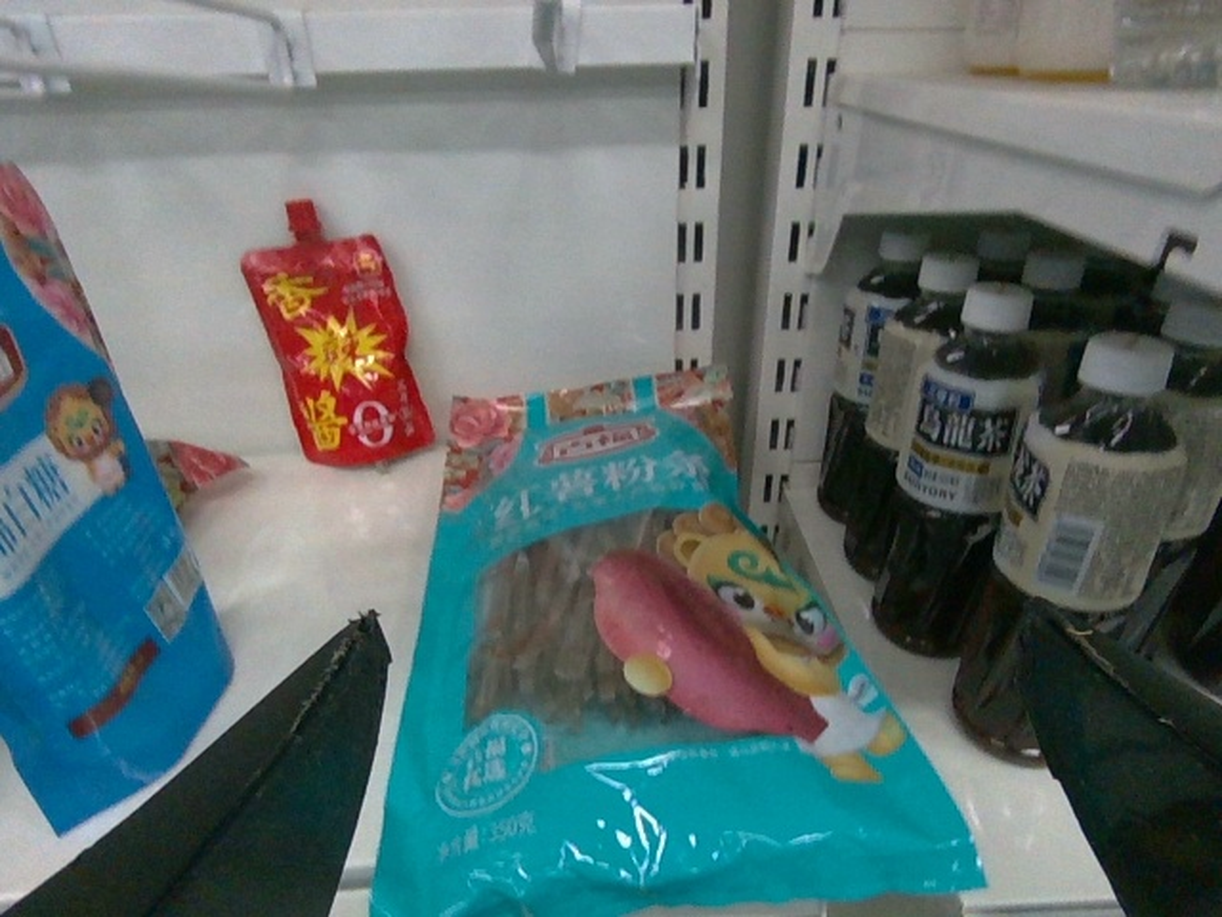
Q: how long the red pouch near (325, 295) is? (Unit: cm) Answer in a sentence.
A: In the real world, the longest dimension of the red pouch near (325, 295) is about 17.3 centimetres.
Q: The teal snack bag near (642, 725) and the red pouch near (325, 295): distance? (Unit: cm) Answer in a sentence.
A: In the real scene, the teal snack bag near (642, 725) and the red pouch near (325, 295) are separated by 36.1 centimetres, point to point.
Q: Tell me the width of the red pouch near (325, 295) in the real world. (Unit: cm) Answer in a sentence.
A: The red pouch near (325, 295) measures 8.8 centimetres across.
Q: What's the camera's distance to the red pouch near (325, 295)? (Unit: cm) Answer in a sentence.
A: Measured from the camera, the red pouch near (325, 295) is 49.5 centimetres away.
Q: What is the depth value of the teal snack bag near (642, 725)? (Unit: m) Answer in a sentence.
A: From the lens, the teal snack bag near (642, 725) is about 0.281 metres away.
